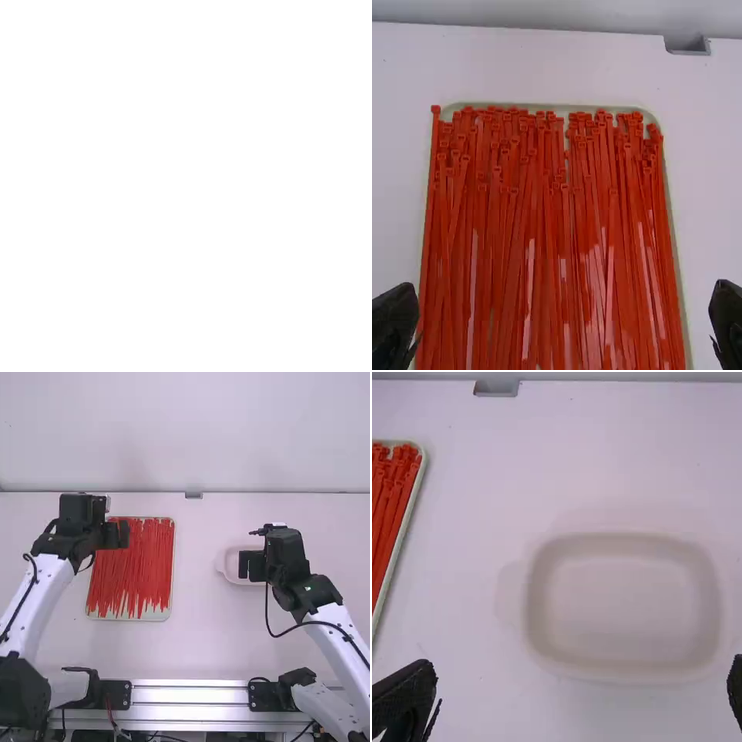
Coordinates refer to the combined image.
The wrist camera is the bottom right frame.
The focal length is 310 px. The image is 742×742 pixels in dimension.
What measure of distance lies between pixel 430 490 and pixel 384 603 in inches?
5.82

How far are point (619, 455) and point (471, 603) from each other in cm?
25.2

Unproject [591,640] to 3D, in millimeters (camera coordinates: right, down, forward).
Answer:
(35, 85, 310)

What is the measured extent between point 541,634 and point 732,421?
1.187 feet

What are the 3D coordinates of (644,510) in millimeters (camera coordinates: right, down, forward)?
(103, -54, 357)

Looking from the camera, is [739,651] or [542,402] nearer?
[739,651]

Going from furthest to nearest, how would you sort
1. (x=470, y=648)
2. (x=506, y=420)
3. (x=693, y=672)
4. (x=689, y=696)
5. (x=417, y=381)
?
(x=417, y=381) > (x=506, y=420) > (x=470, y=648) > (x=689, y=696) > (x=693, y=672)

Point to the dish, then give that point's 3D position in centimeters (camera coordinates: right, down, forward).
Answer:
(628, 606), at (7.5, 5.2, 31.8)

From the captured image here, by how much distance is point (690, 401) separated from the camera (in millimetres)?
406

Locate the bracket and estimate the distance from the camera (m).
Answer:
(496,388), 0.460 m

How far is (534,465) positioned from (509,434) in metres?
0.06

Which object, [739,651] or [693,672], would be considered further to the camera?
[739,651]

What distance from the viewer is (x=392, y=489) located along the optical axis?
0.39 metres

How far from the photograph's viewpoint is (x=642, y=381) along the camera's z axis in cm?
43.7

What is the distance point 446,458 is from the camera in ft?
1.37

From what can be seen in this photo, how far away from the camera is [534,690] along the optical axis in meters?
0.30

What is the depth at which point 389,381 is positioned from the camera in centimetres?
48.6

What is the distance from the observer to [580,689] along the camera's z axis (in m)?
0.30

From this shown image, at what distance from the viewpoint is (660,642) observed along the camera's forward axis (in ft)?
0.98
